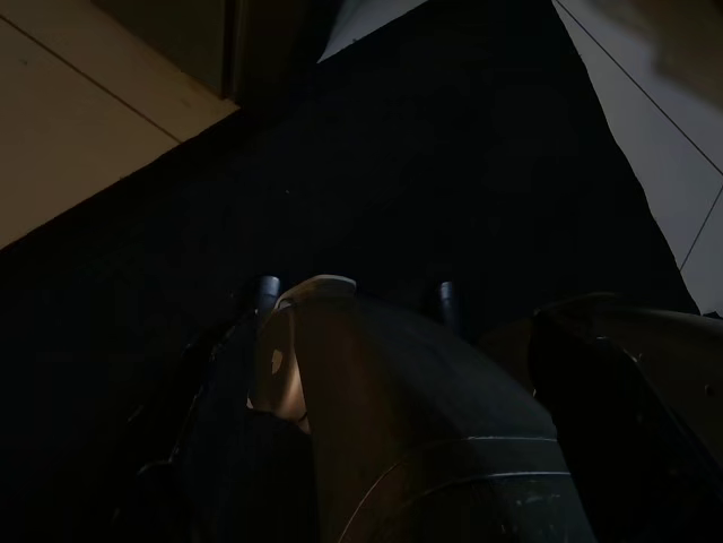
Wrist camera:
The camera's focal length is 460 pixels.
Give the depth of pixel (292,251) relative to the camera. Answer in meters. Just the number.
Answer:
0.637
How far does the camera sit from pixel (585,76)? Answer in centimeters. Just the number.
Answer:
81.7
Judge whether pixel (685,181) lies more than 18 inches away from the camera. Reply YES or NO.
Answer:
YES
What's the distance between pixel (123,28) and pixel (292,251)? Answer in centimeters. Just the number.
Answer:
36.5
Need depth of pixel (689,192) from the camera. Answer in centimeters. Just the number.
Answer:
90.0
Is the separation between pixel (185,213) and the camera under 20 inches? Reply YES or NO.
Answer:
NO
